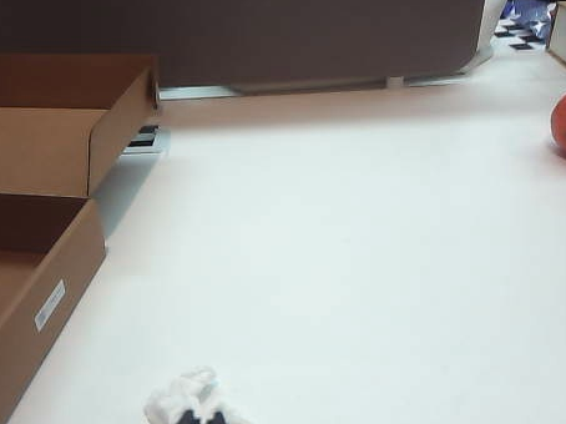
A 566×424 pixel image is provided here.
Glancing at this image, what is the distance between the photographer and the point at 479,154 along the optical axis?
2.069 feet

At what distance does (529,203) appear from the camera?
54.7 cm

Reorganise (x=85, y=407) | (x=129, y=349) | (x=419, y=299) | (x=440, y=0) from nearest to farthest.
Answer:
(x=85, y=407), (x=129, y=349), (x=419, y=299), (x=440, y=0)

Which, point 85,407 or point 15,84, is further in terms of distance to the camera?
point 15,84

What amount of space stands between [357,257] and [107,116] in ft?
0.791

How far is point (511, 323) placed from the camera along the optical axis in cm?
42.1

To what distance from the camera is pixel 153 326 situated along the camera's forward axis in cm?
42.3

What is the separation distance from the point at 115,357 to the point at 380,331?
192 mm

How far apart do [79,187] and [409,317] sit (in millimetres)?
290

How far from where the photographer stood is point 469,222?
526 mm

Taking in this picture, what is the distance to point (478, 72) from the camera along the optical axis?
0.828m

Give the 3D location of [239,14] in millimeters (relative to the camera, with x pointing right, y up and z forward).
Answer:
(-54, 245, 704)

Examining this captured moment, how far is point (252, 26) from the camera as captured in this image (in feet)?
2.342

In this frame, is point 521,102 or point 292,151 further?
point 521,102

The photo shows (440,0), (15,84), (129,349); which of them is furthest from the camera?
(440,0)

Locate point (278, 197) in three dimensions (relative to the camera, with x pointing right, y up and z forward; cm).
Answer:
(-0.4, 1.4, 56.7)

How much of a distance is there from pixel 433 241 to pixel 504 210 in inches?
3.43

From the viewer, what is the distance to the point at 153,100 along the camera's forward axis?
59.6 centimetres

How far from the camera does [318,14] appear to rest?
0.711 meters

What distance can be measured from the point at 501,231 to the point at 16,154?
45.3 centimetres

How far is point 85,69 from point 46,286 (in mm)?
305

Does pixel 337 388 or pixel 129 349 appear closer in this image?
pixel 337 388

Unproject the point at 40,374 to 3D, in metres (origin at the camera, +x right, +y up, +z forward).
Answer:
(-0.168, -0.113, 0.387)
